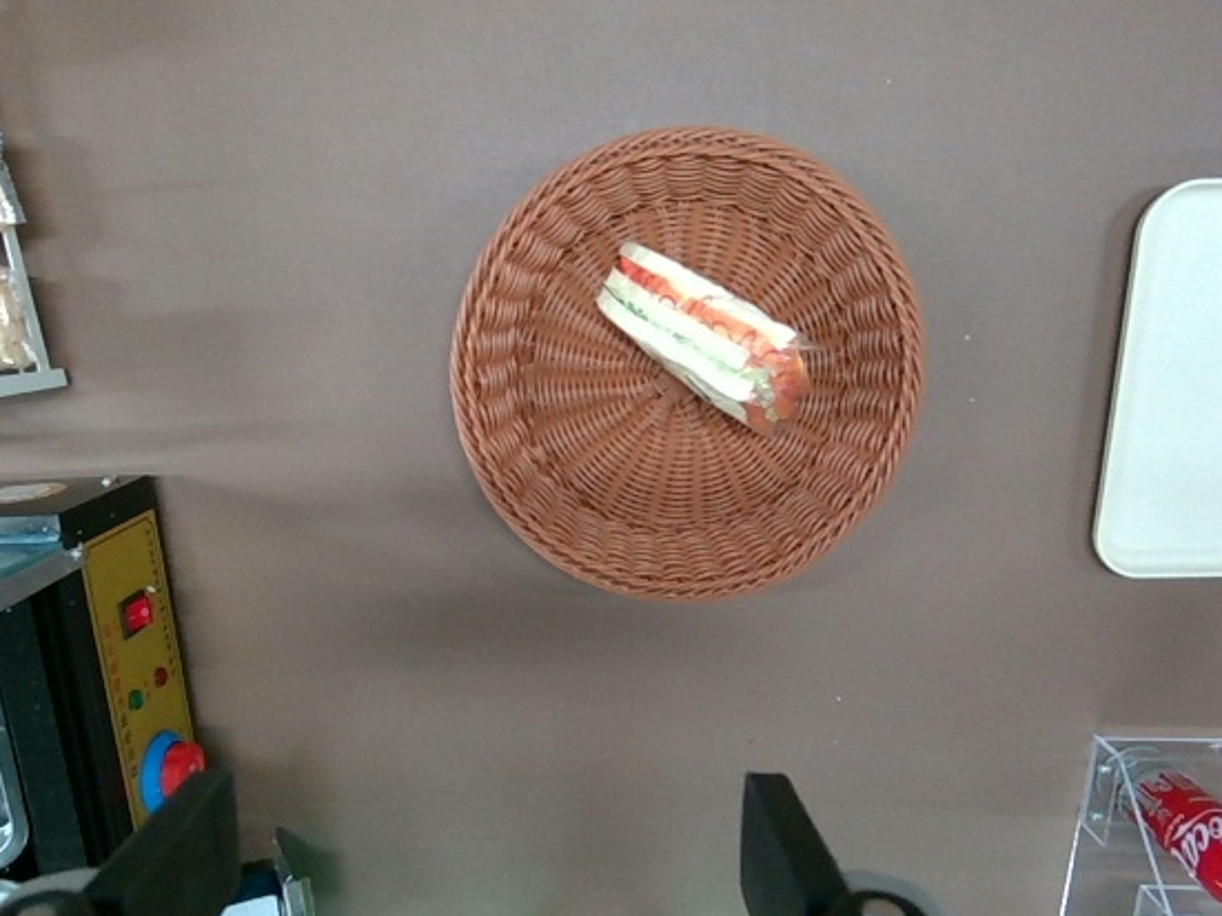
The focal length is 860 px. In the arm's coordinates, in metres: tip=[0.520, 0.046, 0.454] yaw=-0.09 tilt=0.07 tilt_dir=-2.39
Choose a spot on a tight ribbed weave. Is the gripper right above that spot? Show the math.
Tight ribbed weave: at (577, 444)
Spot straight below the gripper: (569, 446)
Error right in the image ≈ 0.006 m
Error up in the image ≈ 0.001 m
Image right, in the arm's axes = (cos(yaw), sin(yaw)) = (cos(-0.09), sin(-0.09)) = (0.996, -0.090)
Image up, in the arm's axes = (-sin(yaw), cos(yaw)) = (0.090, 0.996)
Move = error right × image right + error up × image up = 0.006 × (0.996, -0.090) + 0.001 × (0.090, 0.996) = (0.006, 0.000) m
New position = tip + move = (0.520, 0.046) + (0.006, 0.000) = (0.526, 0.046) m
Distance to move = √(0.006² + 0.000²) = 0.006 m
Lined up (within 0.02 m)? 0.006 < 0.02, so yes
